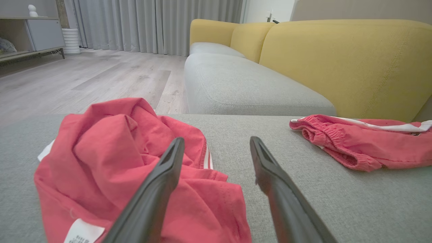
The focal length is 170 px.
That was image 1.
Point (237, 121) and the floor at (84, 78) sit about 183.7 centimeters from each other.
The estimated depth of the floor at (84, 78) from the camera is 154.3 centimeters.
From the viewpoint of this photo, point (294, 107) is 60.3 centimeters away.
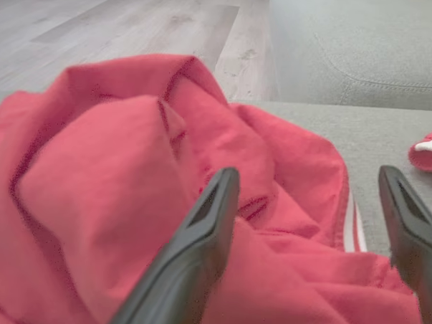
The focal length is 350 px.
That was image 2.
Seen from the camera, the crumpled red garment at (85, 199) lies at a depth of 9.7 centimeters.
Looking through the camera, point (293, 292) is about 9.3 centimeters away.
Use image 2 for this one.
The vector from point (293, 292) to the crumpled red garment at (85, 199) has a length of 5.8 centimeters.
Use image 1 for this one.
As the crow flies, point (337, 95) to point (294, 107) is 27.8 centimeters.
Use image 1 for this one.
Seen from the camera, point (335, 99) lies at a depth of 71.9 centimeters.
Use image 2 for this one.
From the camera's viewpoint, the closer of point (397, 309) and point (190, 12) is point (397, 309).
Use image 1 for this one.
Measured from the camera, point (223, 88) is 60.6 centimeters away.
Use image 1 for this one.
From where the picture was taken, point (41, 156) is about 19.9 centimeters away.
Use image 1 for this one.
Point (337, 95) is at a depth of 71.3 centimeters.
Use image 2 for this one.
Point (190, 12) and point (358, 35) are 153.9 centimeters apart.
